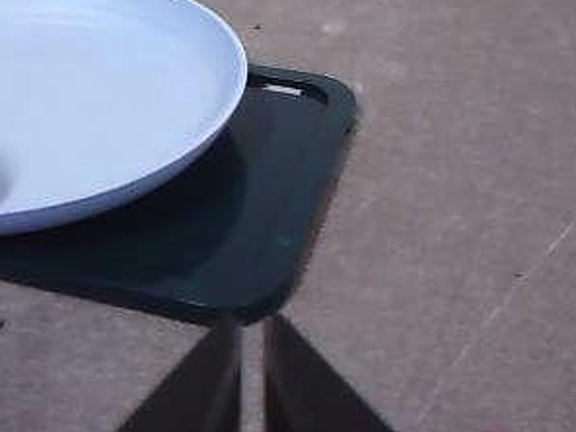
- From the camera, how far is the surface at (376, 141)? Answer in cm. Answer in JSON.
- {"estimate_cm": 39}
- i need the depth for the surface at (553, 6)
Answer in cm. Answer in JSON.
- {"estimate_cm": 51}
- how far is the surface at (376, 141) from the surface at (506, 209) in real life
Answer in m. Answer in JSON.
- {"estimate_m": 0.07}
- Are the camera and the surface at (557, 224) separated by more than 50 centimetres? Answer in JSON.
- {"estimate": false}
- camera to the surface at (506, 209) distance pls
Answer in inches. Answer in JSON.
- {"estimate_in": 14}
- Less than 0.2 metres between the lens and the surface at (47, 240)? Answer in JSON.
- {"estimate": false}
